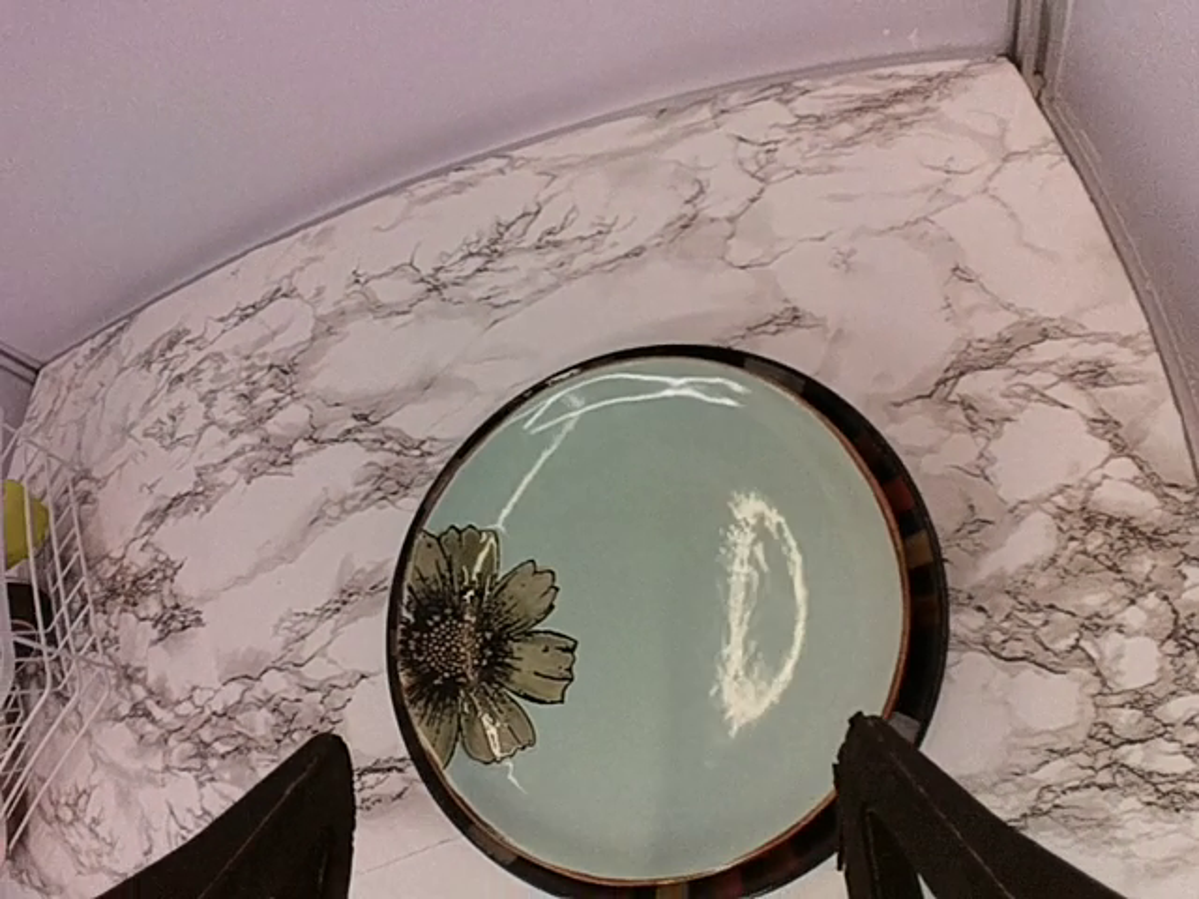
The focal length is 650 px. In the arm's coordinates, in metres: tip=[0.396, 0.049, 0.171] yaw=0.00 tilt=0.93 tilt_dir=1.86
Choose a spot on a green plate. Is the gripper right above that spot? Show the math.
Green plate: pixel (651, 594)
Where the gripper would land: (723, 736)
Error right in the picture: about -0.026 m
Error up in the picture: about 0.056 m
Picture right, in the arm's axes = (cos(yaw), sin(yaw)) = (cos(0.00), sin(0.00)) = (1.000, 0.000)
Picture up, in the arm's axes = (-sin(yaw), cos(yaw)) = (0.000, 1.000)
Move = error right * picture right + error up * picture up = -0.026 * (1.000, 0.000) + 0.056 * (0.000, 1.000) = (-0.026, 0.056) m
Goal = tip + move = (0.396, 0.049) + (-0.026, 0.056) = (0.370, 0.105) m
Length of the move = sqrt((-0.026)^2 + 0.056^2) = 0.062 m
Lined up (within 0.02 m)? 0.062 >= 0.02, so no
